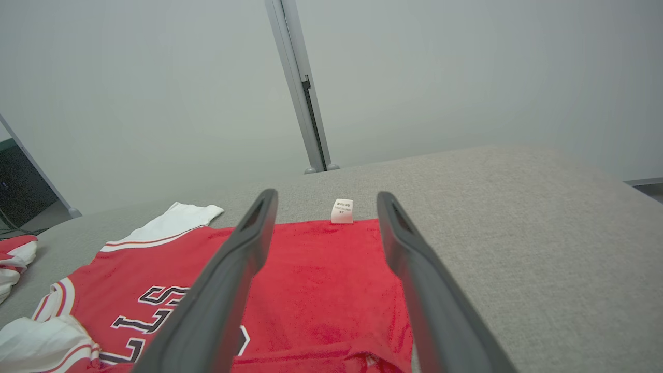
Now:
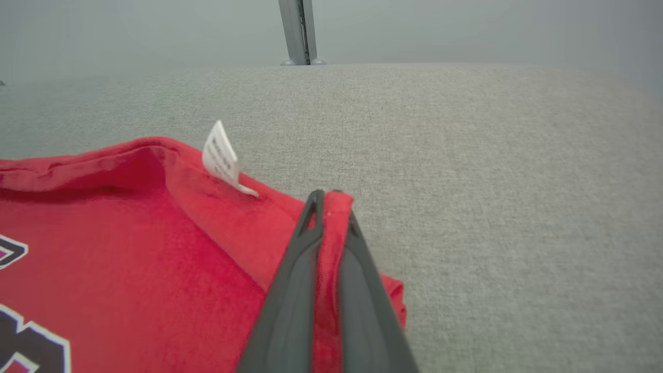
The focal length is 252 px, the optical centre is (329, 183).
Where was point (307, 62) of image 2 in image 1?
[324, 167]
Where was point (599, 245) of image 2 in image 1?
[518, 237]
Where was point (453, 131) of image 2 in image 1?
[429, 194]
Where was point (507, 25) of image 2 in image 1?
[463, 121]
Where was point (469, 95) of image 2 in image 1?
[437, 173]
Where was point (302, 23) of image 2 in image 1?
[318, 142]
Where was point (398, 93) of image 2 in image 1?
[393, 179]
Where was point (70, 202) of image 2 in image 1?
hidden
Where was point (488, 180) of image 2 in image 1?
[452, 216]
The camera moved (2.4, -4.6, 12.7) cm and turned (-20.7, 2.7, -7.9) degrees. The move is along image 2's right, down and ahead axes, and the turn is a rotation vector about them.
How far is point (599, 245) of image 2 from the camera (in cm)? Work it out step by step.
In image 1: (518, 237)
Lens distortion: too large to triangulate
Depth ≈ 12.6 cm
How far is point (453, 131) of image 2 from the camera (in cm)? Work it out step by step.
In image 1: (429, 194)
Lens distortion: small
With the camera's turn undone = (429, 194) rotated by (20.7, -2.7, 7.9) degrees = (423, 115)
Parallax in x = 423 - 453 = -30 px
Pixels from centre = 423 - 329 = 94 px
Depth = (focal length · move right - pixels from centre · move ahead) / parallax = (252 · 2.4 - 94 · 12.7) / (-30) = (604.8 - 1193.8) / (-30) = -589 / (-30) = 19.6 cm
